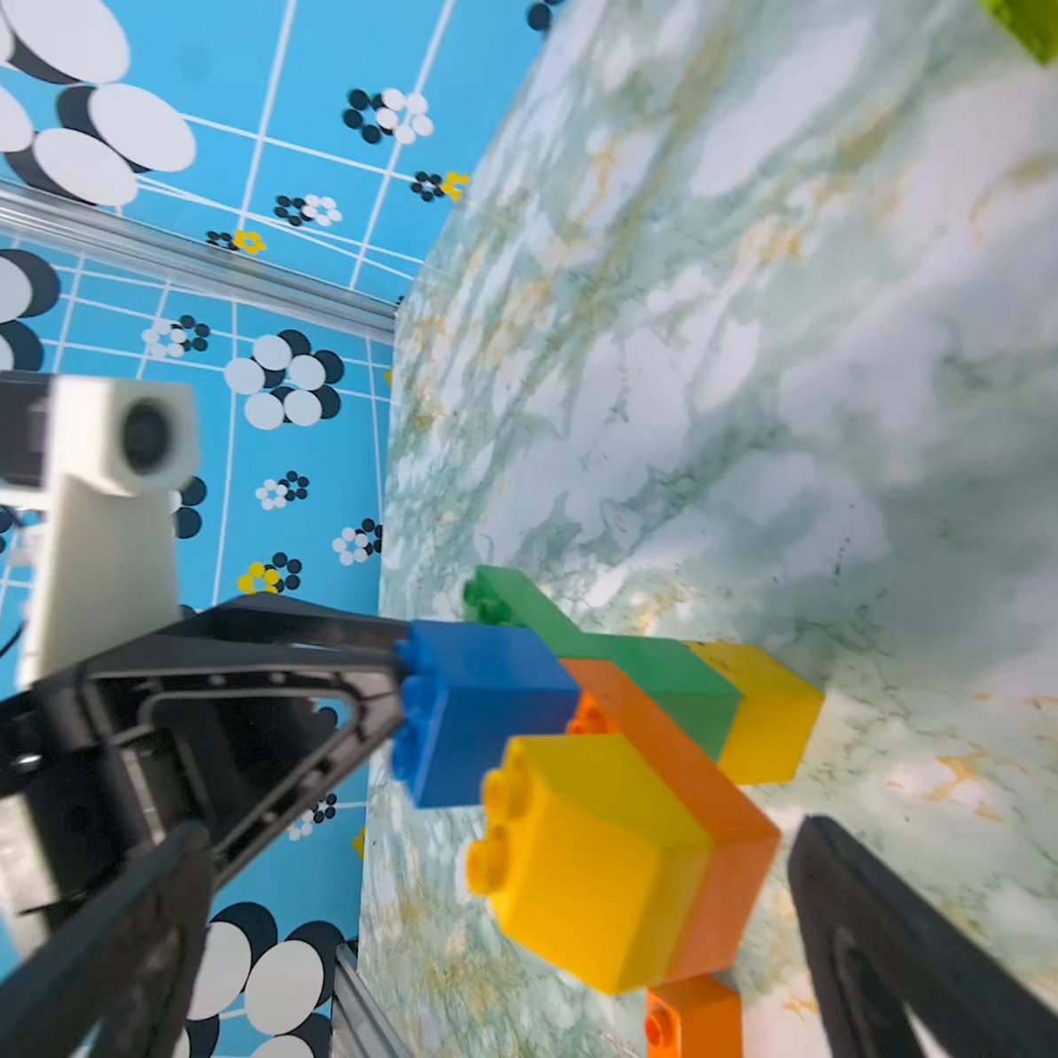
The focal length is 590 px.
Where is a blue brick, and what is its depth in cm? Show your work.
Position in the image: (485, 689)
Edge pixels: (405, 713), (567, 722)
Span in the image = √((567 − 405)² + (722 − 713)²) = 162 px
Physical span ≈ 4.0 cm
Depth = focal length × physical span ÷ span in the image = 590 × 4.0 ÷ 162 = 14.6 cm
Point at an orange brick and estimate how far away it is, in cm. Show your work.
Position in the image: (691, 1008)
Edge pixels: (646, 1017), (741, 1017)
Span in the image = 741 − 646 = 95 px
Physical span ≈ 3.4 cm
Depth = focal length × physical span ÷ span in the image = 590 × 3.4 ÷ 95 = 21.1 cm
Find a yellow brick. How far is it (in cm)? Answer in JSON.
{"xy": [585, 868], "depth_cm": 10.8}
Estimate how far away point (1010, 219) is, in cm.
16.5
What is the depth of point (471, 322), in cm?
51.8
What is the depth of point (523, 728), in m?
0.143
